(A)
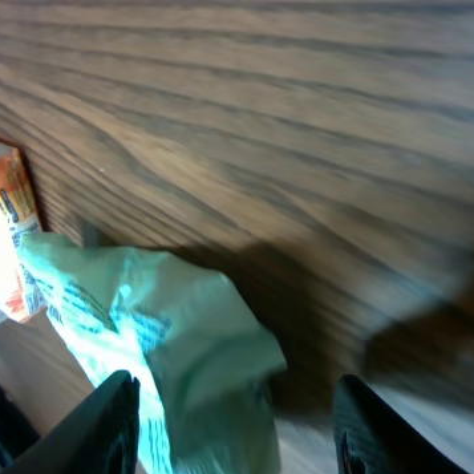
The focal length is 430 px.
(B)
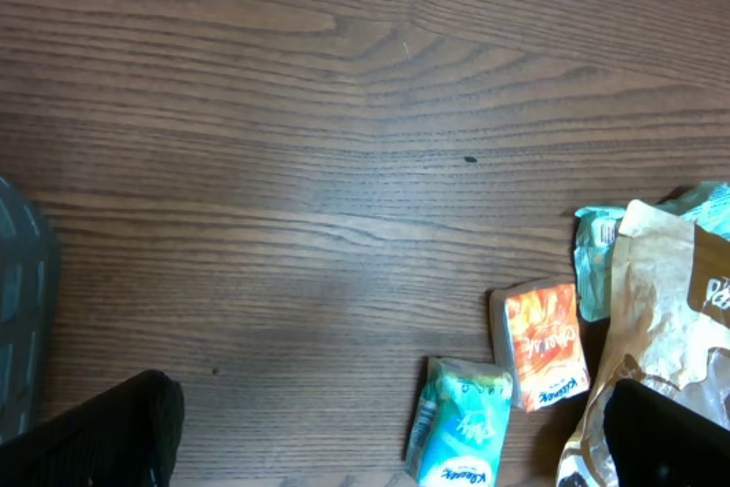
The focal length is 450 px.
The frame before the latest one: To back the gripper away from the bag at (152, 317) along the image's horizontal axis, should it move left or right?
right
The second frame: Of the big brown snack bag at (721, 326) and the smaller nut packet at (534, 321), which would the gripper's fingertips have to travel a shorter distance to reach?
the smaller nut packet
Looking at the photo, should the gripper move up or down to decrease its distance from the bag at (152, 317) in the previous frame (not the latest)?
up
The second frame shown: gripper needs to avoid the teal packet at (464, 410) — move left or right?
left
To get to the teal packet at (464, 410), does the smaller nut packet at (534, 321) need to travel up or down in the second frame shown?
down
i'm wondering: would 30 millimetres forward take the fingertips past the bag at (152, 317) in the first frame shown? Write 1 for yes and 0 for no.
1
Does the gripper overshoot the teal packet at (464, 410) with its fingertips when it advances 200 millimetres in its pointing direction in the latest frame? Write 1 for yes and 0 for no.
1
